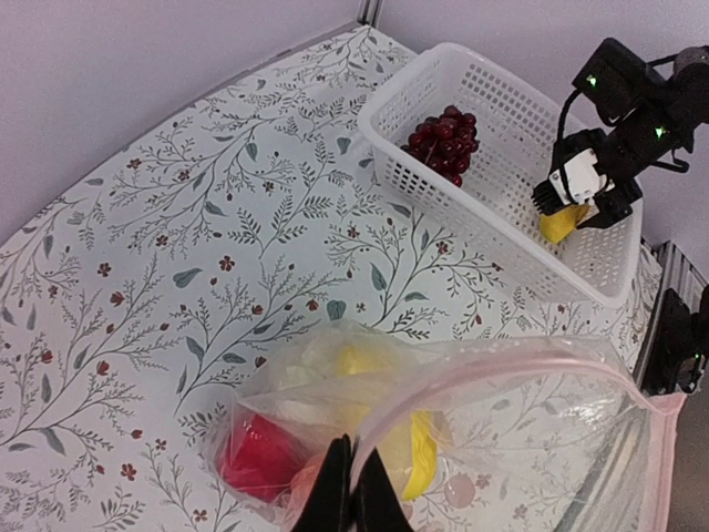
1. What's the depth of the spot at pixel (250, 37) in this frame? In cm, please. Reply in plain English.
Looking through the camera, the spot at pixel (250, 37) is about 49 cm away.
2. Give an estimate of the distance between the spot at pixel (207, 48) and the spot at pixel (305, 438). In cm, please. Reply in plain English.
In the real scene, the spot at pixel (207, 48) and the spot at pixel (305, 438) are separated by 49 cm, point to point.
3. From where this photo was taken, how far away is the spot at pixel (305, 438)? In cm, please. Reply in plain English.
The distance from the camera to the spot at pixel (305, 438) is 28 cm.
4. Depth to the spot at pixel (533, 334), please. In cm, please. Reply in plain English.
Seen from the camera, the spot at pixel (533, 334) lies at a depth of 41 cm.
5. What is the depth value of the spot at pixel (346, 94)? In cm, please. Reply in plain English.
The spot at pixel (346, 94) lies at roughly 52 cm from the camera.
